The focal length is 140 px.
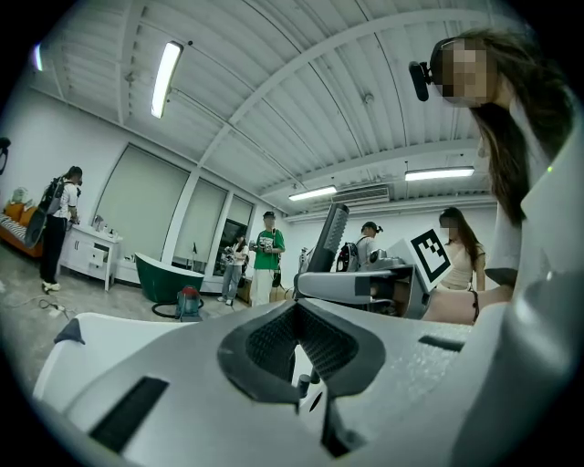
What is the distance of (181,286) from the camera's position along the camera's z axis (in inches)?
72.39

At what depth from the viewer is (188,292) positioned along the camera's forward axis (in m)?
1.523

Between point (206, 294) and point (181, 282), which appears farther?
point (206, 294)

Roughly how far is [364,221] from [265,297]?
292.6 centimetres

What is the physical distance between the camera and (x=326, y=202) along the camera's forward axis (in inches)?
148.73

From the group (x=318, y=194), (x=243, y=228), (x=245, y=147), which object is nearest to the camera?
(x=245, y=147)

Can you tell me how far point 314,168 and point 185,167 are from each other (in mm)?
2796

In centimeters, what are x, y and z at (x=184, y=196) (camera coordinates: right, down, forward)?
(-231.6, -75.6, 244.8)

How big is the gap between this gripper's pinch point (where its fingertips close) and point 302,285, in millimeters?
38

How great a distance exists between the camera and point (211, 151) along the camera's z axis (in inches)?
85.28

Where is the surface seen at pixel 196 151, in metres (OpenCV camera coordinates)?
(-2.089, -1.733, 2.368)

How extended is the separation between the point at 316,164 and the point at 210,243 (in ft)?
9.559

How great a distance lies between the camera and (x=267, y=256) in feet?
6.531

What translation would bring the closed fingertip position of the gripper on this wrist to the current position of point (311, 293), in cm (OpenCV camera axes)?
(1.2, 1.4, 3.3)

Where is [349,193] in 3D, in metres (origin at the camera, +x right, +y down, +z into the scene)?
(1.243, -0.841, 2.852)

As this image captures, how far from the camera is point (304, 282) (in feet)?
0.485

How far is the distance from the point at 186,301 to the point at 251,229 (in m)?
2.491

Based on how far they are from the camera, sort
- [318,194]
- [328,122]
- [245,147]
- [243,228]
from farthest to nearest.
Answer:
[243,228] → [318,194] → [245,147] → [328,122]

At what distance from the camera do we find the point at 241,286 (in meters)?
3.103

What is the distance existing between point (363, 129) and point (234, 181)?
2935 millimetres

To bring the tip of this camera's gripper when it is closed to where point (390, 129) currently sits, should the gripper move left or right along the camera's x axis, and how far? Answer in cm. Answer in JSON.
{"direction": "right", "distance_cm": 132.3}

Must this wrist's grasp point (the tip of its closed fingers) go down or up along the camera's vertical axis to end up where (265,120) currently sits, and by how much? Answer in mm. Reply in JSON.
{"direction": "up", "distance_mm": 1688}

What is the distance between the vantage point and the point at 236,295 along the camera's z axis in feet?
10.387

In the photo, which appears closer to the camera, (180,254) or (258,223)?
(180,254)

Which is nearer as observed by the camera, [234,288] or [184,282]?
[184,282]

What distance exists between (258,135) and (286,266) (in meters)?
3.699

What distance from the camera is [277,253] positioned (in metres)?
2.028
